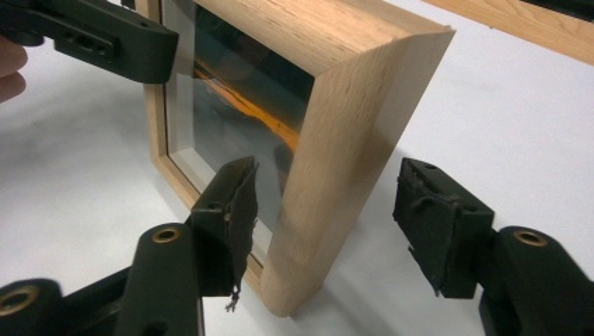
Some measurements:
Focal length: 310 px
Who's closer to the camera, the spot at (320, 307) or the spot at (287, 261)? spot at (287, 261)
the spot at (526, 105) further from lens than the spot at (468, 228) Yes
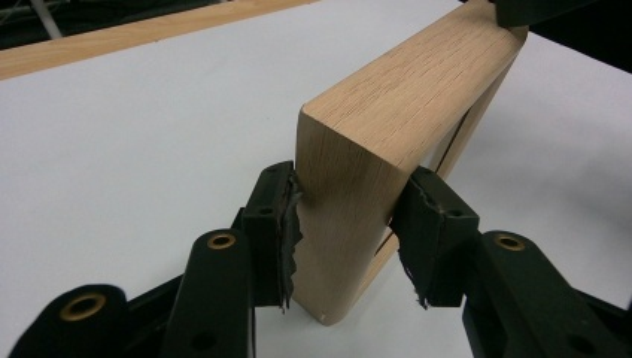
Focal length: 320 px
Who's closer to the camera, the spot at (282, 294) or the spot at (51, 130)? spot at (282, 294)
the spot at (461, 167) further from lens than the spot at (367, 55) No
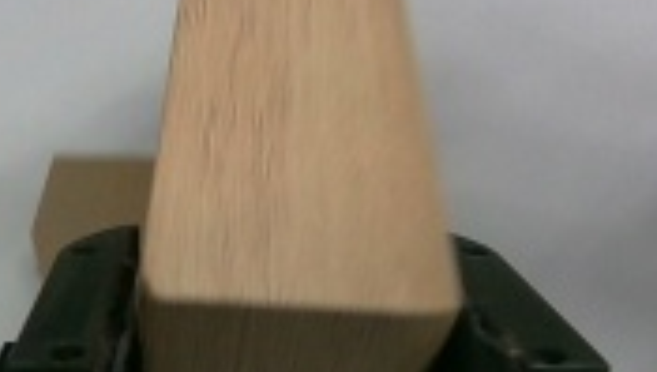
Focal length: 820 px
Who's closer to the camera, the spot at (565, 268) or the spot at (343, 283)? spot at (343, 283)
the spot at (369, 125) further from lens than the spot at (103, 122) No
